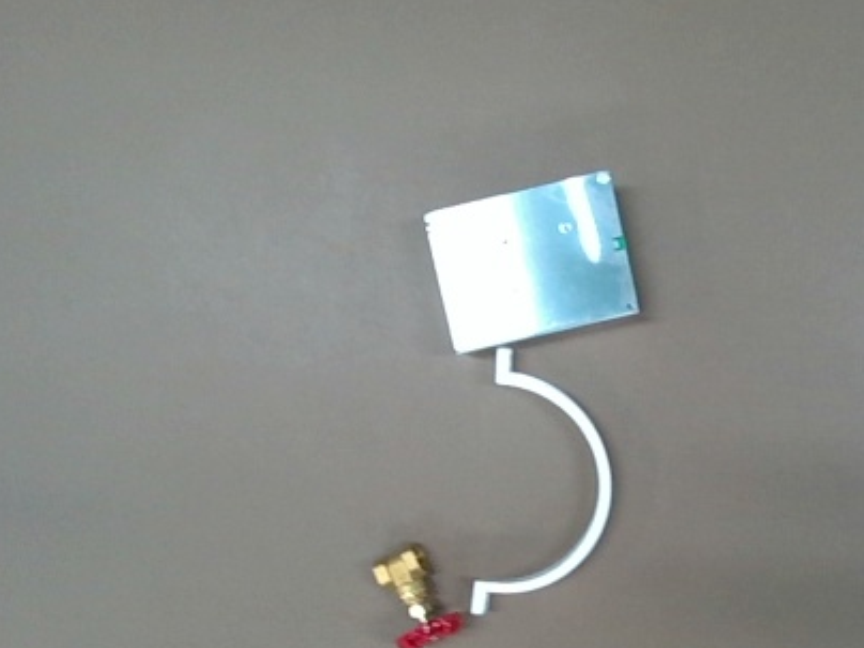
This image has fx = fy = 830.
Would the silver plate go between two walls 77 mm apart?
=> No.
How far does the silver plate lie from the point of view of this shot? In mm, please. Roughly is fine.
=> 572 mm.
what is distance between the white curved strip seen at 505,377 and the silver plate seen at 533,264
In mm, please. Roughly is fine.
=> 83 mm.
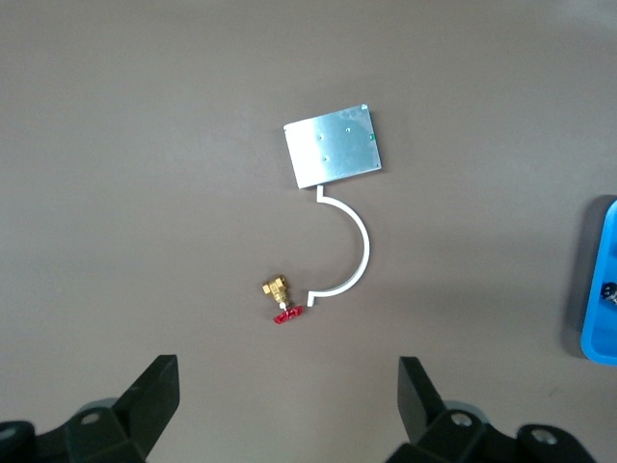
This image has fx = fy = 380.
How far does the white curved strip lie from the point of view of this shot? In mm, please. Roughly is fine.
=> 597 mm.
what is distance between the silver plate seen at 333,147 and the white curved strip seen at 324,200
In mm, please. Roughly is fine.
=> 84 mm.
